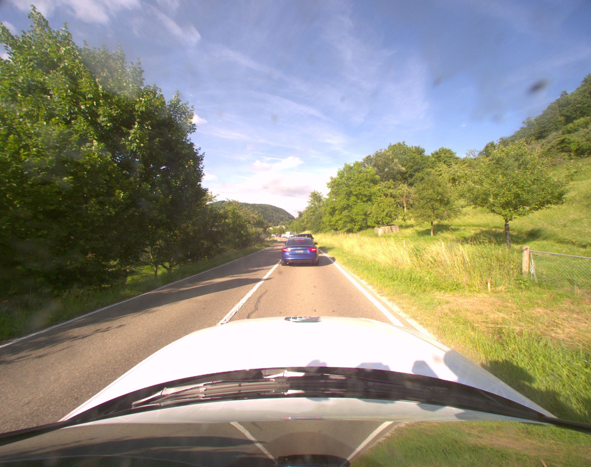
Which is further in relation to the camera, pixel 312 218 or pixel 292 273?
pixel 312 218

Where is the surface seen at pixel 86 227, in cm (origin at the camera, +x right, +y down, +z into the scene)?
(-567, -11, 590)

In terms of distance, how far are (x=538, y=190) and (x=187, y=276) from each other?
44.9ft

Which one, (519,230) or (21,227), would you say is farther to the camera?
(519,230)

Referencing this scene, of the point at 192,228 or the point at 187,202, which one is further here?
the point at 192,228

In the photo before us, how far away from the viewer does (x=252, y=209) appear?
36.3 m

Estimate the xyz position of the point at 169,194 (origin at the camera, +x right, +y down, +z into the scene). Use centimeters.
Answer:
(-518, -148, 877)

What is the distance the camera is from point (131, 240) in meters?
7.09

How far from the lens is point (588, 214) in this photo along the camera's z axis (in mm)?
12854

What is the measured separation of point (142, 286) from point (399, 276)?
752 cm

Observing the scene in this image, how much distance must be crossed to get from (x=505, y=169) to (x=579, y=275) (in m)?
5.97

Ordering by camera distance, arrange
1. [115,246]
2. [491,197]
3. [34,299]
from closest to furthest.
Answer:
[34,299], [115,246], [491,197]

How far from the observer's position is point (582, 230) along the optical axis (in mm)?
10094

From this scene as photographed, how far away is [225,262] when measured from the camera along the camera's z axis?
40.8ft

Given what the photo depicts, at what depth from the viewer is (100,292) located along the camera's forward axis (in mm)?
5489

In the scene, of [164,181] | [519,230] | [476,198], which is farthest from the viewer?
[519,230]

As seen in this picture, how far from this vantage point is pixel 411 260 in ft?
29.8

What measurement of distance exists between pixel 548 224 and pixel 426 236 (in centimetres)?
699

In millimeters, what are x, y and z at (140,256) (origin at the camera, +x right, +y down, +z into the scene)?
(-5953, 904, 8253)

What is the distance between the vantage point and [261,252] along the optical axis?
19.4m

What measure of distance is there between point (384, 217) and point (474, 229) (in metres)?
8.81

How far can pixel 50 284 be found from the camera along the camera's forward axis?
5.50 m

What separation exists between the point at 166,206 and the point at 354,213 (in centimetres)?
2873
